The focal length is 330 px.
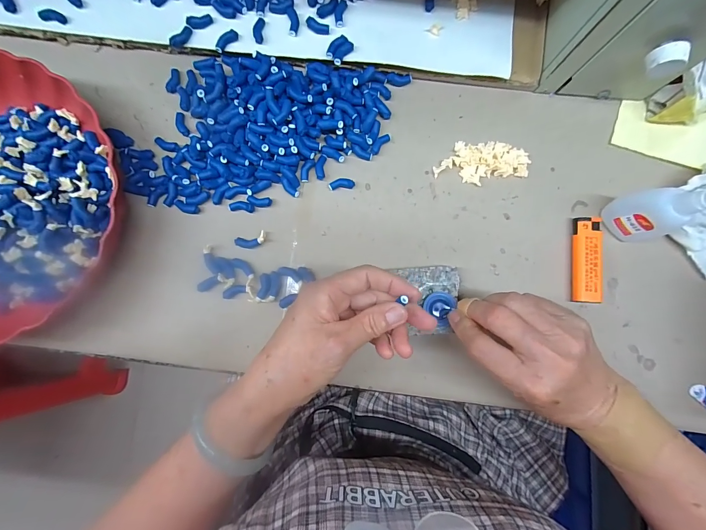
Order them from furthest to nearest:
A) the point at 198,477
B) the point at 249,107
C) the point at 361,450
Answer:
the point at 361,450, the point at 249,107, the point at 198,477

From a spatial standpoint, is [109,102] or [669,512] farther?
[109,102]

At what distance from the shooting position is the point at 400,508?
0.725 ft

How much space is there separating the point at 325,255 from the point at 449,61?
0.22 m

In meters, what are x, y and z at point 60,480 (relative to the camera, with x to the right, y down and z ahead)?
(-1.420, 1.048, 1.586)

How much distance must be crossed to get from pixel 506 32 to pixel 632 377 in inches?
13.79

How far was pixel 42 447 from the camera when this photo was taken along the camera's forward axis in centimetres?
149.1

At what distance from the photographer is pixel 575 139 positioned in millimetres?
324

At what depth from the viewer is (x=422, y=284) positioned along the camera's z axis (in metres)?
0.30

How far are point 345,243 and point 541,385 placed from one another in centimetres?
19.5

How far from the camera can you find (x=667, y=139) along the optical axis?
325 millimetres

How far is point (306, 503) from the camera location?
0.21m

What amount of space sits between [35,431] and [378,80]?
2.04 meters

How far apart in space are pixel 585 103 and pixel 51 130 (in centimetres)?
50.9

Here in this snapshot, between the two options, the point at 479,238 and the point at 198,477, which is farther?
the point at 479,238

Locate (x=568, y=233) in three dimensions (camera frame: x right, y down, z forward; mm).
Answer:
(210, -31, 317)

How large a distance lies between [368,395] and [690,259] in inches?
13.62

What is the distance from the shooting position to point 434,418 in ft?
1.22

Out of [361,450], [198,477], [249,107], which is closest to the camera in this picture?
[198,477]

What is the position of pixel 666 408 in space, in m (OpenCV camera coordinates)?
(0.296, 0.135, 0.307)

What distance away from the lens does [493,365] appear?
0.23 meters

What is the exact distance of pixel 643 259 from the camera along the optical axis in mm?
315

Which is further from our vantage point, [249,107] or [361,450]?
[361,450]
